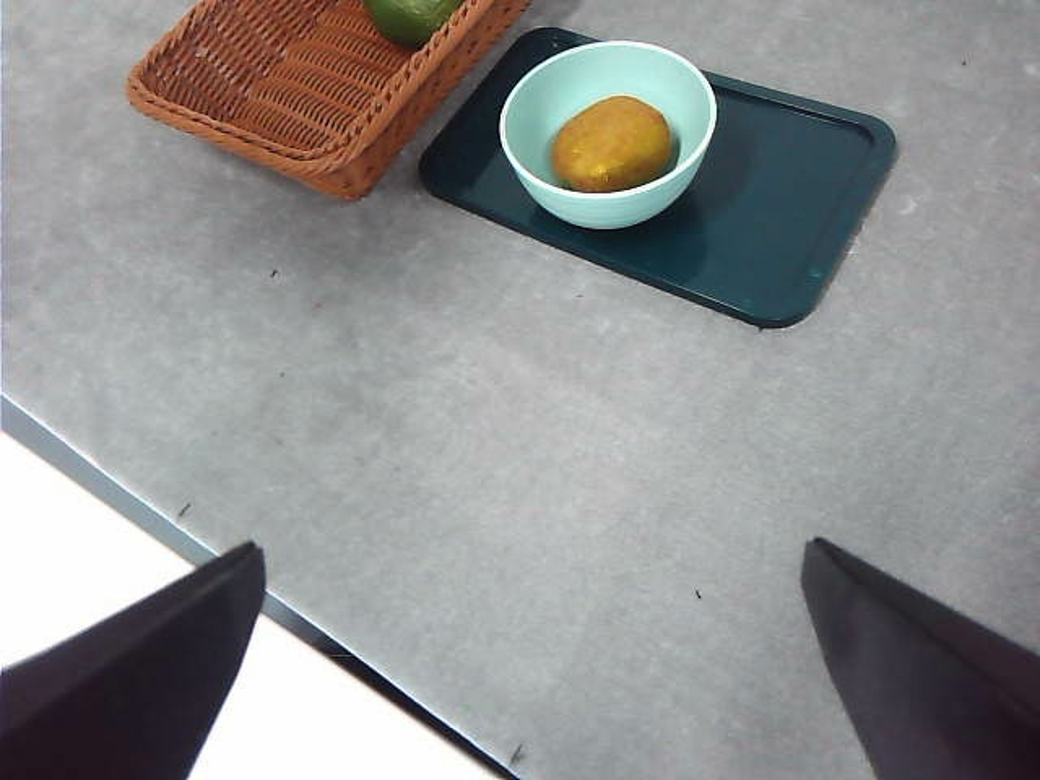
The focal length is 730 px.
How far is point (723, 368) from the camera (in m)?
0.394
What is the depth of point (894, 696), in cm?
9.7
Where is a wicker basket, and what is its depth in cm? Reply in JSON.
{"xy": [294, 98], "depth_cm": 52.5}
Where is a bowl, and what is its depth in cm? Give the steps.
Position in the image: (691, 132)
Opposite edges: (515, 85), (694, 174)
Apparent size = sqrt((694 - 515)^2 + (174 - 85)^2) = 200 px
True size: about 11.9 cm
Distance = focal length * true size / apparent size = 730 * 11.9 / 200 = 43.4 cm
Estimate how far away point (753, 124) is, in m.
0.466
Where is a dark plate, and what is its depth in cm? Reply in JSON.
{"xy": [797, 195], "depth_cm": 43.5}
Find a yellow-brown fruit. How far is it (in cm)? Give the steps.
Position in the image: (613, 145)
Opposite edges: (556, 175), (666, 120)
Apparent size = sqrt((666 - 556)^2 + (175 - 120)^2) = 123 px
True size: about 7.1 cm
Distance = focal length * true size / apparent size = 730 * 7.1 / 123 = 42.1 cm
